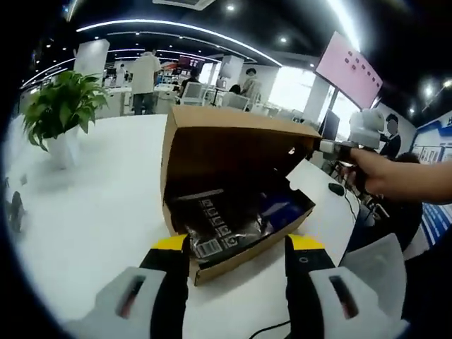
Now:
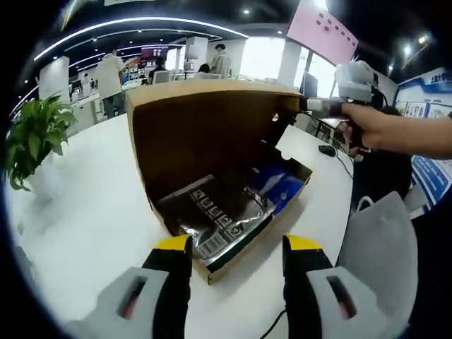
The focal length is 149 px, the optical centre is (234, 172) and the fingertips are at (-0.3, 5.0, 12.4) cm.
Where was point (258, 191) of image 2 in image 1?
[261, 212]
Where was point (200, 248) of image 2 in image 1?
[197, 249]
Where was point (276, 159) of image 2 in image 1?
[284, 188]
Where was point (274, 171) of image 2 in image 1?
[280, 199]
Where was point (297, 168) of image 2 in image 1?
[302, 199]
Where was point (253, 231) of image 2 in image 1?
[248, 245]
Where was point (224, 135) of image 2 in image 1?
[240, 155]
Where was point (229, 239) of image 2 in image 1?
[225, 247]
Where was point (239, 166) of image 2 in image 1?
[249, 187]
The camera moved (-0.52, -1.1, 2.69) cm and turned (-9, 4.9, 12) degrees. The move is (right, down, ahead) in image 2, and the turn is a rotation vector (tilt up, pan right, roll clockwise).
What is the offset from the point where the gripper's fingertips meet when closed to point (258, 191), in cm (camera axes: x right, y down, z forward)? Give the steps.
In image 1: (261, 212)
Lens distortion: small
Without the rotation = (261, 212) rotated by (9, -4.9, -12) degrees = (253, 183)
Parallax in y = 183 - 191 = -8 px, too small to triangulate
Depth by eye ≈ 27.5 cm
Right of the camera ≈ 4.6 cm
Down from the camera ≈ 3.5 cm
Offset = (right, down, depth) - fingertips = (4.6, 3.5, 27.5) - (-0.3, 5.0, 12.4) = (4.9, -1.5, 15.1) cm
Between the fingers? no
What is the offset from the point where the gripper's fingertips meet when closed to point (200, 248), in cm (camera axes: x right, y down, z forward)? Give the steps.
In image 1: (197, 249)
Lens distortion: significant, but it mostly cancels in the depth
Without the rotation = (197, 249) rotated by (9, -4.9, -12) degrees = (200, 230)
Parallax in y = 230 - 248 = -18 px
Pixels from centre = 230 - 172 = 58 px
Depth = (focal length * move down - pixels from centre * move ahead) / parallax = (149 * (-1.1) - 58 * 2.69) / (-18) = (-163.9 - 156.02) / (-18) = -319.92 / (-18) = 17.8 cm
Right of the camera ≈ -4.5 cm
Down from the camera ≈ 10.3 cm
Offset = (right, down, depth) - fingertips = (-4.5, 10.3, 17.8) - (-0.3, 5.0, 12.4) = (-4.2, 5.3, 5.4) cm
Between the fingers? no
